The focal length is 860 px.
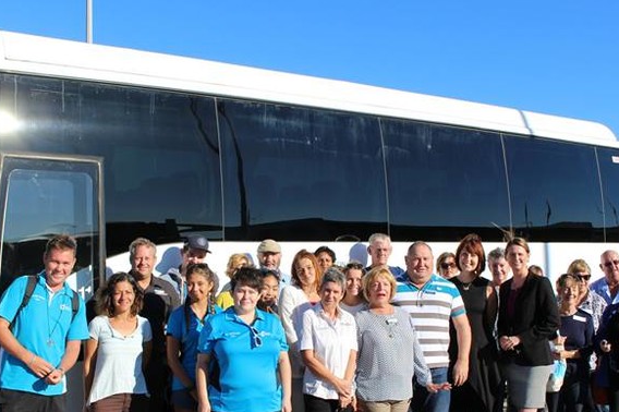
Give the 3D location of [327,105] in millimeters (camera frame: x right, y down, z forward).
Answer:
(182, -1030, 8931)

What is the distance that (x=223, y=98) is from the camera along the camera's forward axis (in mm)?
8016

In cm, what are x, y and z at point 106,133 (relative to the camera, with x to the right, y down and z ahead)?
(-167, -60, 708)

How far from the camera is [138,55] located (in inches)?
297

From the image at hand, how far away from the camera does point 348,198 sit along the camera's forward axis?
29.0ft

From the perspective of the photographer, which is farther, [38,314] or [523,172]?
[523,172]

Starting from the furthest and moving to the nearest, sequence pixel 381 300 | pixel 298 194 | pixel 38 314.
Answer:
pixel 298 194
pixel 381 300
pixel 38 314

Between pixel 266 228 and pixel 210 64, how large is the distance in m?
1.60

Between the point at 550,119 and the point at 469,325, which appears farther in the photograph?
the point at 550,119

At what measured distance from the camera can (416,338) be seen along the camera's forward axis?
265 inches

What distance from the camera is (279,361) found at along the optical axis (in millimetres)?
5789

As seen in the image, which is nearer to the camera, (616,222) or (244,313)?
(244,313)

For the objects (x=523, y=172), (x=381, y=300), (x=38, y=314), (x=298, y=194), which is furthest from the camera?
(x=523, y=172)

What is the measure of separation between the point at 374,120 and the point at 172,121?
2604mm

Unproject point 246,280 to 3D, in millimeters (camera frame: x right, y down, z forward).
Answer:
(-411, 490, 5647)

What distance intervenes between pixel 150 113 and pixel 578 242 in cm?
672

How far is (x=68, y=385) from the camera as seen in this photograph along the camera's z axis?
21.0 feet

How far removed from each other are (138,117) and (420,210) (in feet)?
11.7

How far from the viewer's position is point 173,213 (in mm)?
7392

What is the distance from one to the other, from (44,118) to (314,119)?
295 cm

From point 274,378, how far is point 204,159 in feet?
8.81

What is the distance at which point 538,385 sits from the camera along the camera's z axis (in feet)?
22.8

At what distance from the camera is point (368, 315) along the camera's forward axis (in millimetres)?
6427
